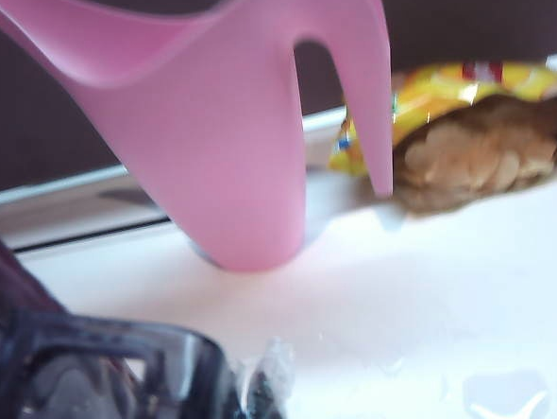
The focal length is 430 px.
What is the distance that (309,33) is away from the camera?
0.785 ft

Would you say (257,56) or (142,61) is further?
(142,61)

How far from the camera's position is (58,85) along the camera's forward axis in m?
0.514

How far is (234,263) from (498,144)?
0.235m

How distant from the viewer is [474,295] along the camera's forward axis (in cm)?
27.1

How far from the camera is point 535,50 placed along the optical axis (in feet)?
1.429

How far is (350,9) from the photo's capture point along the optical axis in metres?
0.220

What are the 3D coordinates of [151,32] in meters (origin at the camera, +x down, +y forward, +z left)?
(-0.129, 0.319, 0.093)

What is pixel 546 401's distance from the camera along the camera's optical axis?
208 millimetres

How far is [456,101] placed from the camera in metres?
0.335

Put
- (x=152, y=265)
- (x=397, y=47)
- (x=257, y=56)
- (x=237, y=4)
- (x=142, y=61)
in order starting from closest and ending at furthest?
(x=237, y=4), (x=257, y=56), (x=142, y=61), (x=152, y=265), (x=397, y=47)

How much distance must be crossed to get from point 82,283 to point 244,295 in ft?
0.595

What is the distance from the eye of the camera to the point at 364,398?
0.238 metres

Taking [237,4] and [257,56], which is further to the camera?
[257,56]

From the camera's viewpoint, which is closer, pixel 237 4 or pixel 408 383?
pixel 237 4

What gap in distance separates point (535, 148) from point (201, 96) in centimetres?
26.8

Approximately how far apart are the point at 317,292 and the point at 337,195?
121 millimetres

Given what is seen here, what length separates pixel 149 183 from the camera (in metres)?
0.302

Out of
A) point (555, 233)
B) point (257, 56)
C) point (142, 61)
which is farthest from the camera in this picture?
point (142, 61)

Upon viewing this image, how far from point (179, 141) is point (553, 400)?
0.243 metres

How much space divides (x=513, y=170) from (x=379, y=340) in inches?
6.90

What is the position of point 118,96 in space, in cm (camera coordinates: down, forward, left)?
(-6.3, 24.2, 8.9)

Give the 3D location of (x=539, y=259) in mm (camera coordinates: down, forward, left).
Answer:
(32, 277, -169)
